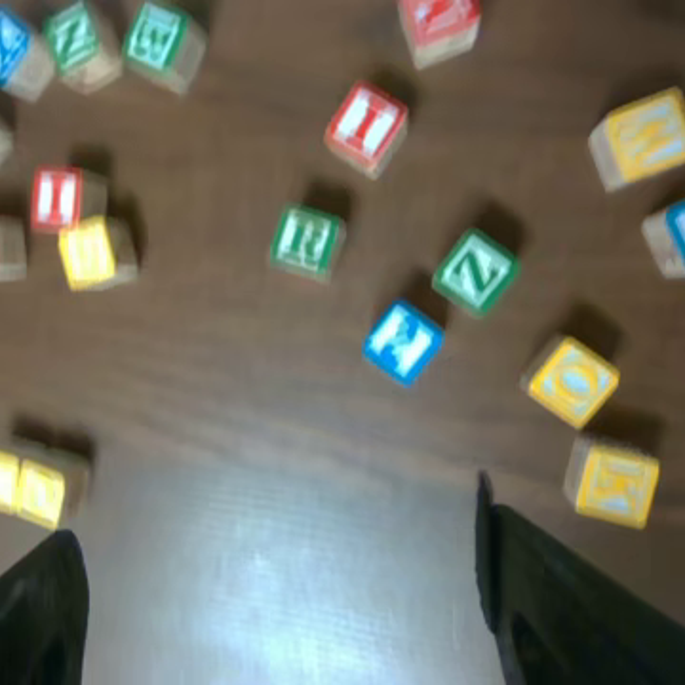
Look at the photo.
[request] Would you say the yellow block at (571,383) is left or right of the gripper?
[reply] right
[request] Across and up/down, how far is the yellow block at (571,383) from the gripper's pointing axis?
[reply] right: 14.1 centimetres, down: 6.5 centimetres
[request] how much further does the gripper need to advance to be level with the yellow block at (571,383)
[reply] about 17.9 centimetres
